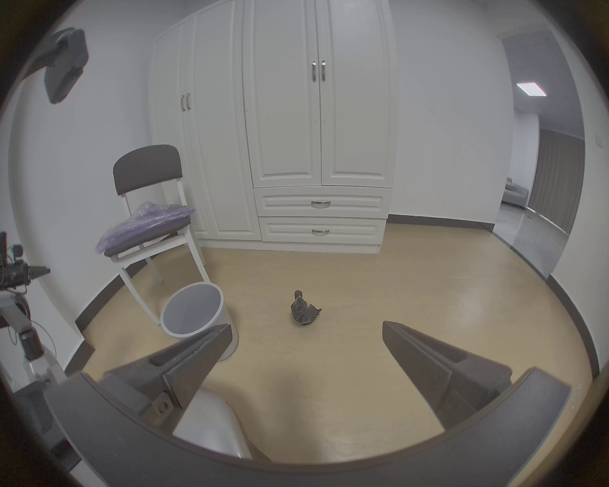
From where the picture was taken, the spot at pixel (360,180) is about 32.5 inches away.
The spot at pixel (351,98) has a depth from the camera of 24.4 inches.
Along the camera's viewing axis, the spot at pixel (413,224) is 57.5 inches out.
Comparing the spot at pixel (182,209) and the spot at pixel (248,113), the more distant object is the spot at pixel (248,113).
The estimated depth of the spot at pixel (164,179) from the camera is 26.8 inches.
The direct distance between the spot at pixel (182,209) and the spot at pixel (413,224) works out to 71.7 inches.
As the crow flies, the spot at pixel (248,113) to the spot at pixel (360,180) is 27.6 inches.
